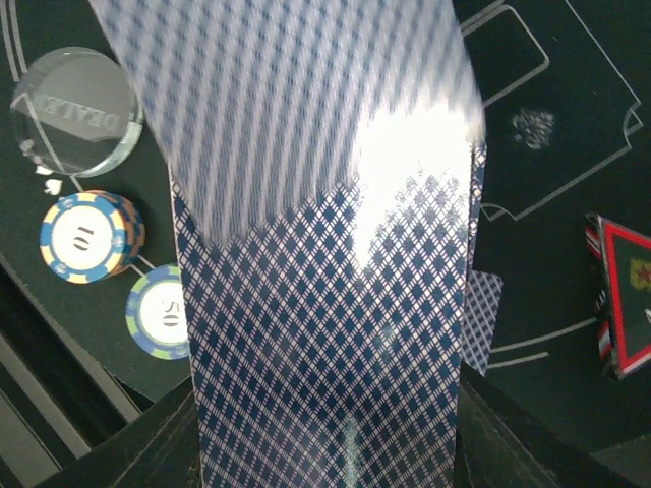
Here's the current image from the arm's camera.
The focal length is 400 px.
Question: What's the depth of point (378, 150) in this frame?
(a) 4.5 centimetres
(b) 12.3 centimetres
(c) 7.4 centimetres
Answer: (c)

Question: What's the depth to point (36, 53)?
(a) 39.8 centimetres
(b) 19.6 centimetres
(c) 4.7 centimetres
(d) 9.6 centimetres
Answer: (b)

Question: hey which is further back, point (245, 55) or point (616, 331)
(a) point (245, 55)
(b) point (616, 331)
Answer: (b)

Question: What's the camera's distance to point (327, 315)?
(a) 4.7 centimetres
(b) 7.4 centimetres
(c) 11.8 centimetres
Answer: (b)

Question: what is distance between point (411, 429) and point (189, 470)
(a) 4.3 centimetres
(b) 1.8 centimetres
(c) 2.8 centimetres
Answer: (a)

Question: Guess how far point (411, 429) is from the lens.
(a) 7.9 centimetres
(b) 3.7 centimetres
(c) 17.3 centimetres
(d) 1.7 centimetres
Answer: (a)

